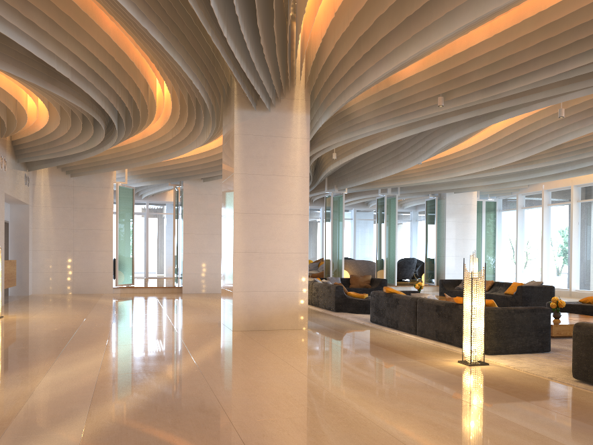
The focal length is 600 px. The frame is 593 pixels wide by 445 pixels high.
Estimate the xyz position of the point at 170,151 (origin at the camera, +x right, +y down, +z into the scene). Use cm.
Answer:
(-293, -164, 1412)

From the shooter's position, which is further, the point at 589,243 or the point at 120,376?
the point at 589,243

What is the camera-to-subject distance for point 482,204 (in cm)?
2217

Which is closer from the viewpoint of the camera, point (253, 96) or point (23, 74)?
point (23, 74)

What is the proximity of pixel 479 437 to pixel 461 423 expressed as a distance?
0.34 m

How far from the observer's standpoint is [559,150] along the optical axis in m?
14.1

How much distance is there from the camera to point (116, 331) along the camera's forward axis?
9.29m

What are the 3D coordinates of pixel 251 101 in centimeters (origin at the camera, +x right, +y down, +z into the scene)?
(-68, -181, 915)

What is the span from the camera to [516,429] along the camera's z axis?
4058mm

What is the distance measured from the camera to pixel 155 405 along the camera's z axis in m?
4.66

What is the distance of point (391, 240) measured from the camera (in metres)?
21.3

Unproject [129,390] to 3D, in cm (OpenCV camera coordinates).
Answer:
(-147, 148, 520)

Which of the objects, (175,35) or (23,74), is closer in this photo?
(175,35)

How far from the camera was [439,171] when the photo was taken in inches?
674

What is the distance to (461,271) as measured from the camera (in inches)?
837

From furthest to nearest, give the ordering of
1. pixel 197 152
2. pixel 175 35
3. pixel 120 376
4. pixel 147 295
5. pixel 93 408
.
pixel 147 295, pixel 197 152, pixel 175 35, pixel 120 376, pixel 93 408

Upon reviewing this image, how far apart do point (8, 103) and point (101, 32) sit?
4.31 metres

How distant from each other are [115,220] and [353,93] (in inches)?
750

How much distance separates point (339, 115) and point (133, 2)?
6104mm

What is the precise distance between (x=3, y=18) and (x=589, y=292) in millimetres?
16854

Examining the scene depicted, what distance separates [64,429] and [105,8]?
15.6 feet

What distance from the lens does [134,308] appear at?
13167mm

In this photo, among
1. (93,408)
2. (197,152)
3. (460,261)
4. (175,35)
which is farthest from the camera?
(460,261)
